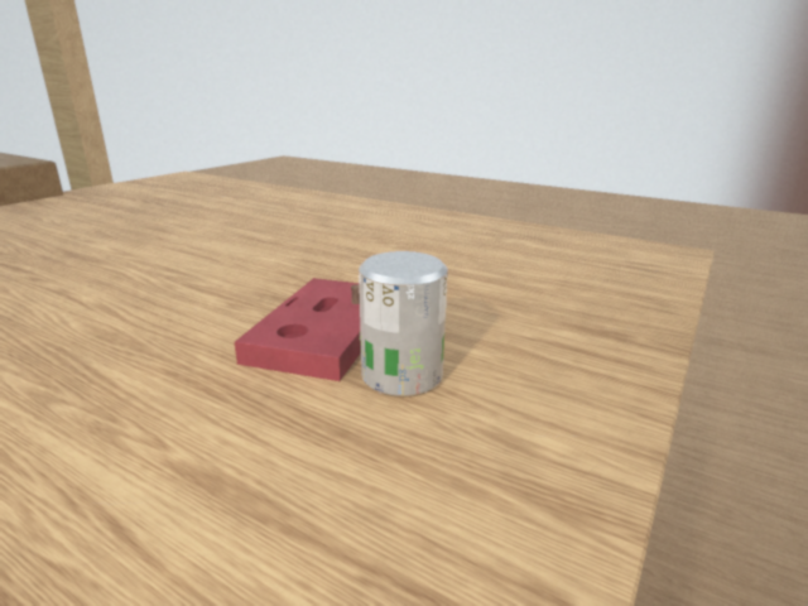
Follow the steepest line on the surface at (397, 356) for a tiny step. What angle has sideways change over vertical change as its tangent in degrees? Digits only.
0

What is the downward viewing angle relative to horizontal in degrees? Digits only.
24

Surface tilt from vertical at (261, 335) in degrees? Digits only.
90

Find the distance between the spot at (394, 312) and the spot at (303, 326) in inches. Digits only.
6

